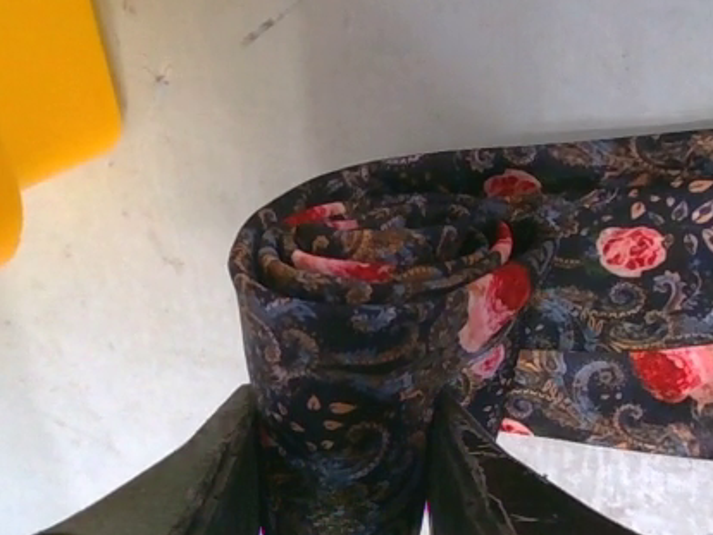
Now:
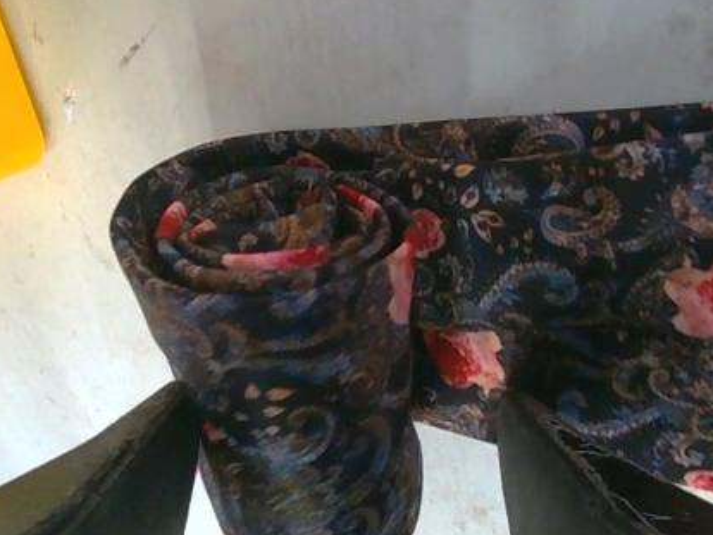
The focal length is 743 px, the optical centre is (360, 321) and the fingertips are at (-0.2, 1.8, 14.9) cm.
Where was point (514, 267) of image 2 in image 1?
out of view
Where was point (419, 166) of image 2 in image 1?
[653, 180]
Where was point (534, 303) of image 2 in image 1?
out of view
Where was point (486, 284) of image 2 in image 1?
out of view
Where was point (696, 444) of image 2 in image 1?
out of view
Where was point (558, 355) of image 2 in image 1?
out of view
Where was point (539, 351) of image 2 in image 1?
out of view
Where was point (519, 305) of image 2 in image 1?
out of view
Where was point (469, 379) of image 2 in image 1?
[683, 392]
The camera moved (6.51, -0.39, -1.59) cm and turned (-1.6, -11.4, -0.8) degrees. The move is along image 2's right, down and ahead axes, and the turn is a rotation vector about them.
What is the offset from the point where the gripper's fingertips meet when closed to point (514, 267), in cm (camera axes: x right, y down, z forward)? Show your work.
Same point in image 1: out of view, so can't triangulate
Estimated depth ≈ 13.0 cm
Right of the camera = (x - centre x) · depth / focal length = (514 - 360) · 13.0 / 743 = 2.7 cm
Down from the camera = (y - centre y) · depth / focal length = (267 - 321) · 13.0 / 743 = -0.9 cm
From the fingertips = (right, down, depth) - fingertips = (2.7, -0.9, 13.0) - (-0.2, 1.8, 14.9) = (2.9, -2.7, -1.9) cm
Between the fingers? no
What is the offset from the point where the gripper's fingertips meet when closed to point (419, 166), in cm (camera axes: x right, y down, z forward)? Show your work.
Same point in image 1: (653, 180)
Lens distortion: small
Without the rotation = (653, 180) rotated by (1.6, 11.4, 0.8) degrees = (846, 147)
Parallax in x = 846 - 419 = 427 px
Pixels from centre = 846 - 360 = 486 px
Depth = (focal length · move right - pixels from centre · move ahead) / parallax = (743 · 6.51 - 486 · (-1.59)) / 427 = (4836.93 - (-772.74)) / 427 = 5609.67 / 427 = 13.1 cm
Right of the camera = (x - centre x) · depth / focal length = (419 - 360) · 13.1 / 743 = 1.0 cm
Down from the camera = (y - centre y) · depth / focal length = (166 - 321) · 13.1 / 743 = -2.7 cm
From the fingertips = (right, down, depth) - fingertips = (1.0, -2.7, 13.1) - (-0.2, 1.8, 14.9) = (1.2, -4.5, -1.8) cm
Between the fingers? no
